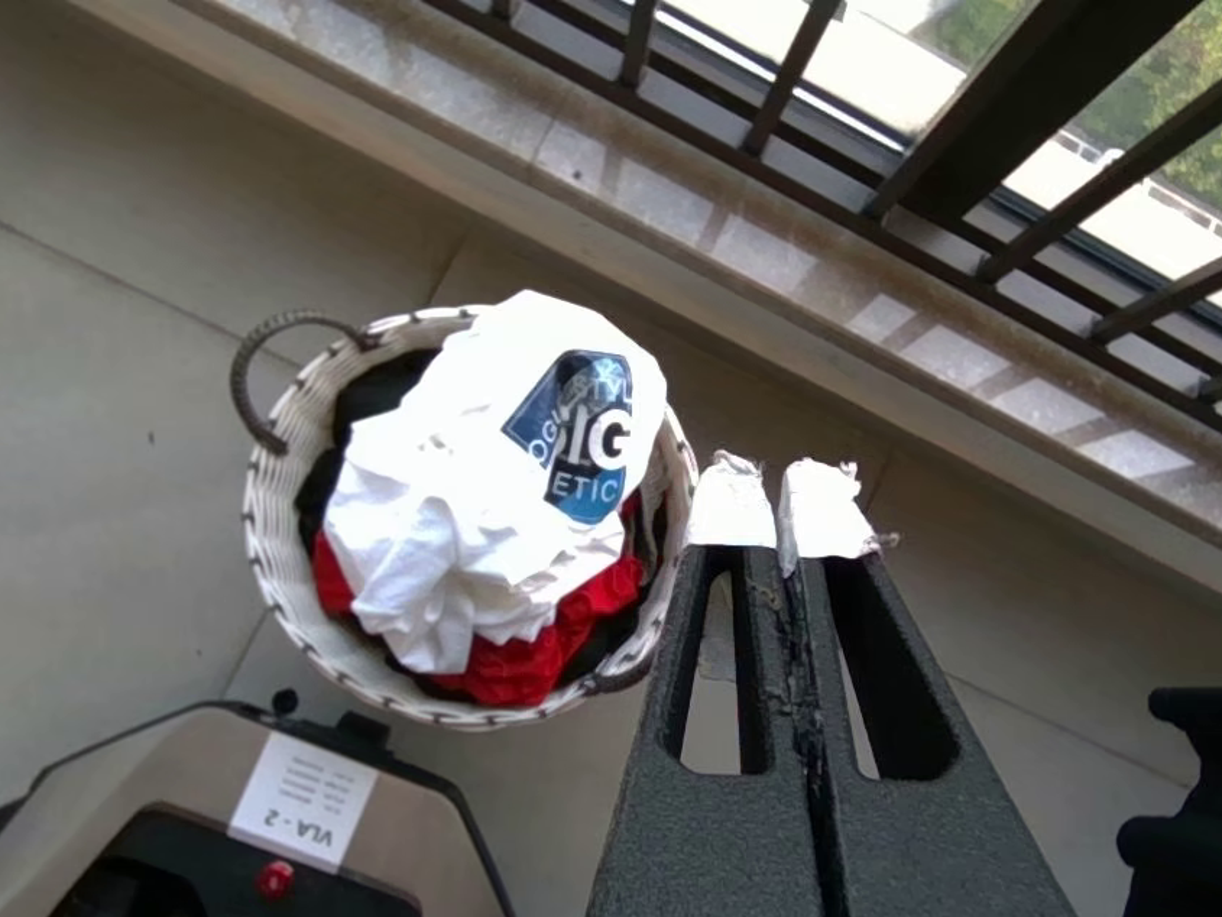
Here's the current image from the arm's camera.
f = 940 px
From the white garment at column 492, row 472 to the round woven laundry basket at column 292, row 436 it is 24.7 cm.
The white garment at column 492, row 472 measures 21.2 cm across.
Measured from the camera, the farther of the white garment at column 492, row 472 and the round woven laundry basket at column 292, row 436 is the round woven laundry basket.
In the real world, the longest dimension of the white garment at column 492, row 472 is about 31.0 cm.
